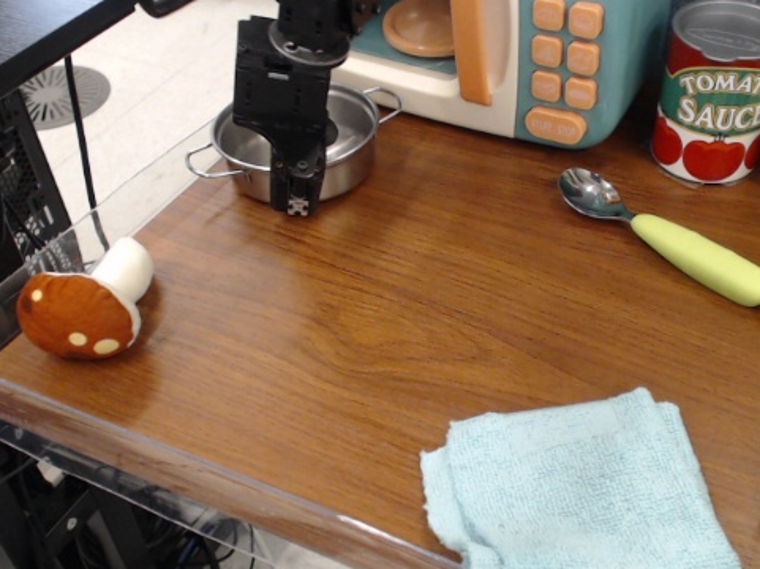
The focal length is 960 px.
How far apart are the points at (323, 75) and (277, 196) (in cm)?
7.9
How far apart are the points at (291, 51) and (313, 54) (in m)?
0.011
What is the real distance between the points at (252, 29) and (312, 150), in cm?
6.5
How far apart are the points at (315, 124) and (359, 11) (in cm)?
6.5
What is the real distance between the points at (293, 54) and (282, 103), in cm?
3.2
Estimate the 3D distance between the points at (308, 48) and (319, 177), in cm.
7.4
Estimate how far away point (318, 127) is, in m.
0.506
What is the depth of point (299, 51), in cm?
47.1
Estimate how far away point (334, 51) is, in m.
0.478
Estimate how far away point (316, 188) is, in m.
0.528
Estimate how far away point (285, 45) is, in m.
0.472
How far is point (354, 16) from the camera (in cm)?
46.4
